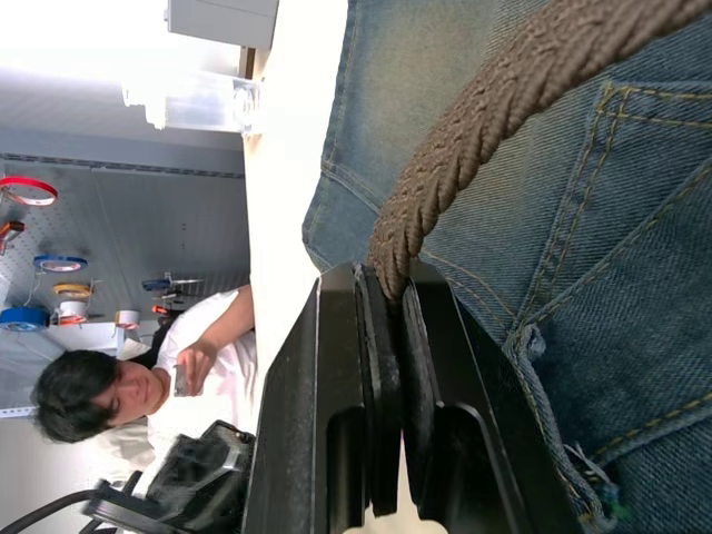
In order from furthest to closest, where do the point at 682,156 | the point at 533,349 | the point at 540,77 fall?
the point at 533,349
the point at 682,156
the point at 540,77

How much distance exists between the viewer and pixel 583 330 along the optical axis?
12.8cm

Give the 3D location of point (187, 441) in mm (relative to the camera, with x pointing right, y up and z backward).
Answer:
(-85, -91, -214)

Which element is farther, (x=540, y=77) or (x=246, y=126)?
(x=246, y=126)

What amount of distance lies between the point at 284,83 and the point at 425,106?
1.088ft

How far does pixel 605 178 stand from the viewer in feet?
0.40

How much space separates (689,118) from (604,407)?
78 mm

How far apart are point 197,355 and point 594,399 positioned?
103.1 cm

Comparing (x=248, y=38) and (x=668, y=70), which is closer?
(x=668, y=70)

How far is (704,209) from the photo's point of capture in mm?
99

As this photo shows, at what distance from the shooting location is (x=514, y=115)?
63 mm

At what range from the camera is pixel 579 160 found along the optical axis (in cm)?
13.0

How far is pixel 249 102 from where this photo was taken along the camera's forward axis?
1.820ft

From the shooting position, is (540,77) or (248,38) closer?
(540,77)

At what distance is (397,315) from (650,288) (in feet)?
0.26

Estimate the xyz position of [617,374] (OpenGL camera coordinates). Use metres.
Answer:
(0.073, -0.032, -0.118)

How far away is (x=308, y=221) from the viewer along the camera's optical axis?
1.161 feet

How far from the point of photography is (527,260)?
149mm

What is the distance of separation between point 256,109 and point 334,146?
0.936ft

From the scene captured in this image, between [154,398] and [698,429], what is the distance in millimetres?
1235

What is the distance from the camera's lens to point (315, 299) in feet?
0.24

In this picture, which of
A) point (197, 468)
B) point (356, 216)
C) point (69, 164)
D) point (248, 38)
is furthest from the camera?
point (69, 164)

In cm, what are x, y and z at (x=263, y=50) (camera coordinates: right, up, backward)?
(-12.4, 27.9, -57.3)
